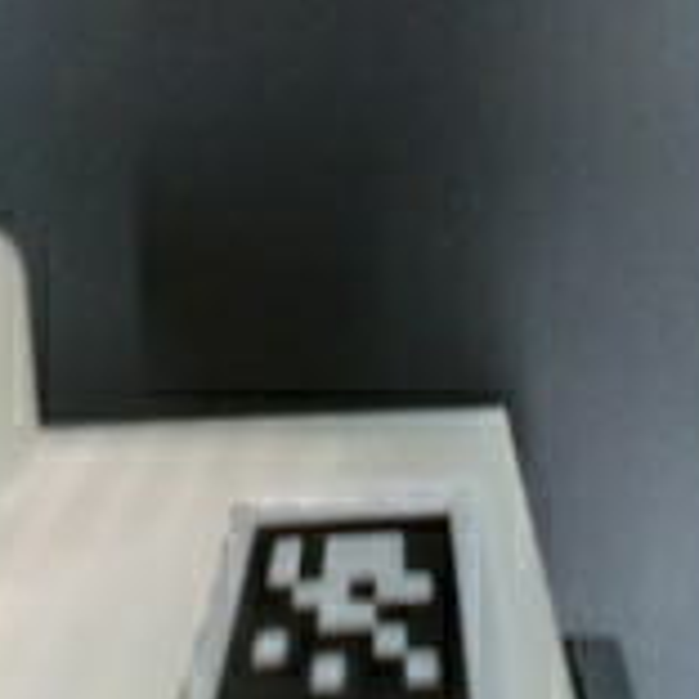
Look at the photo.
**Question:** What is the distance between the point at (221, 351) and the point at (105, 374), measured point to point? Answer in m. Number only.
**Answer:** 0.014

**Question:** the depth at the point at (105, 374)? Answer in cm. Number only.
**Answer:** 8.9

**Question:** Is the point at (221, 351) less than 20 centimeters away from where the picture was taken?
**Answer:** Yes

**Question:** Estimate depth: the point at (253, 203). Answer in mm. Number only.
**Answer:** 85

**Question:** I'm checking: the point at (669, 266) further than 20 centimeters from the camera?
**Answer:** No

